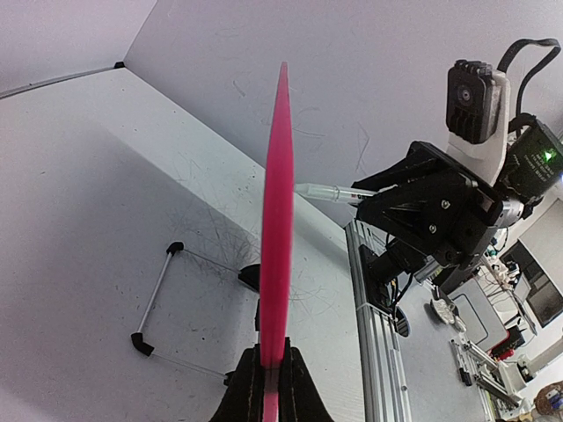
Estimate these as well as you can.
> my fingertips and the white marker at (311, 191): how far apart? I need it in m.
about 0.099 metres
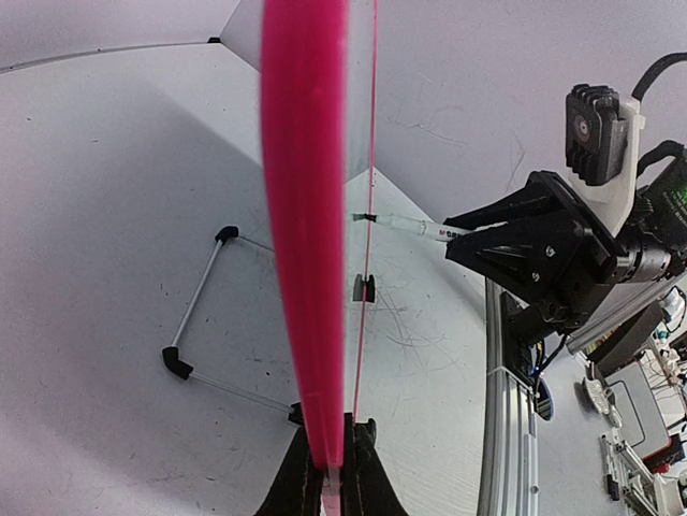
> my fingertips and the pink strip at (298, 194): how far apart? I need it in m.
about 0.084 metres
